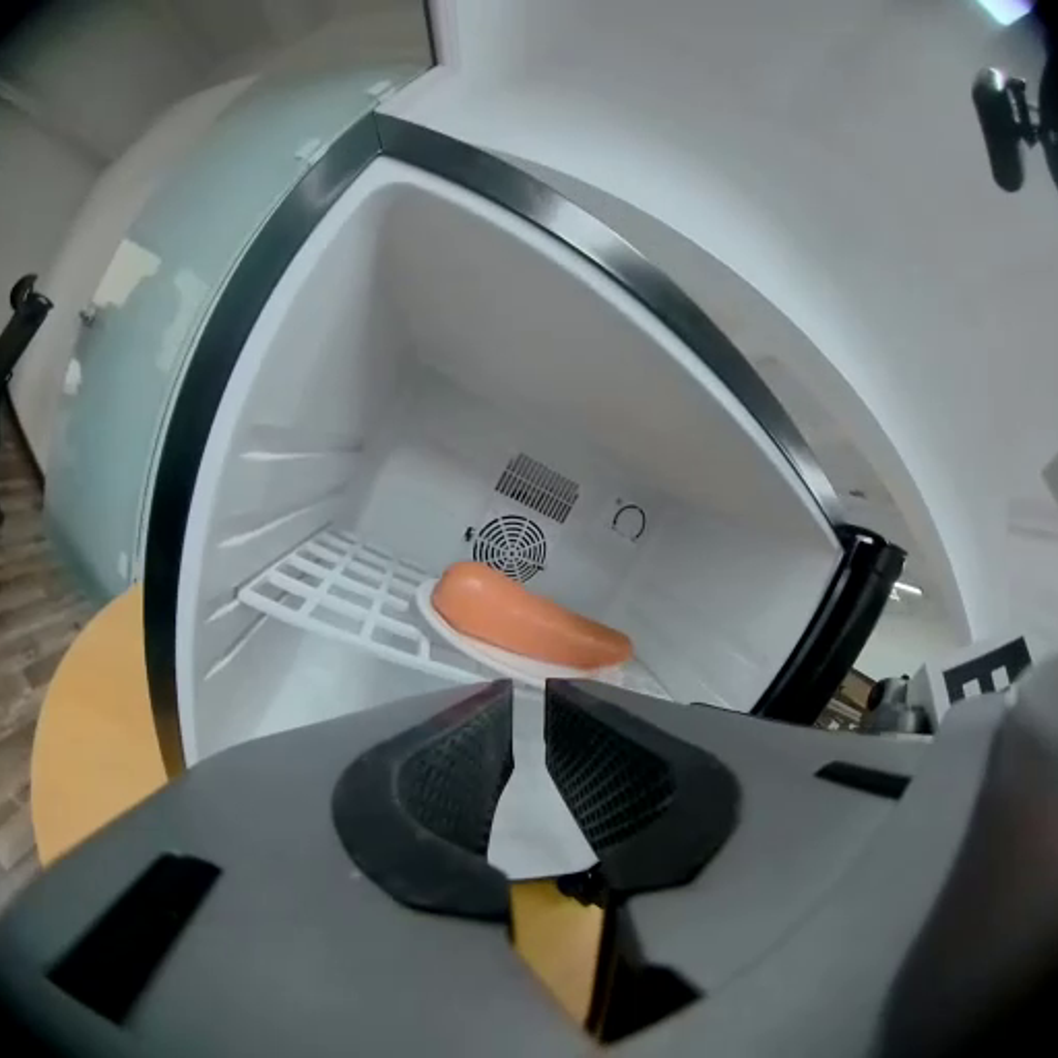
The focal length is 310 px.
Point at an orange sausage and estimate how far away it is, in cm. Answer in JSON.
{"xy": [476, 600], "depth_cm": 19.1}
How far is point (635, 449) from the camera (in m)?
0.25
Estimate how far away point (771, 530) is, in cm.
23.0
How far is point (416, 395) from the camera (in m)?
0.28
